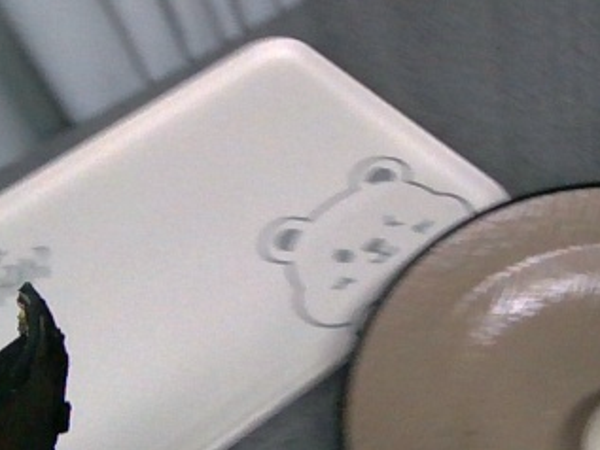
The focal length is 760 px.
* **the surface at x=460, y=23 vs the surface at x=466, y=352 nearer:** the surface at x=466, y=352
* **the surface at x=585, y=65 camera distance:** 46.9 cm
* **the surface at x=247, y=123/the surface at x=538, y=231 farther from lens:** the surface at x=247, y=123
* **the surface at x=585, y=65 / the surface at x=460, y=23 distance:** 10.2 cm
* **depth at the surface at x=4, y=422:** 8.3 cm
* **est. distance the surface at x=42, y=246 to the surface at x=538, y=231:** 31.8 cm
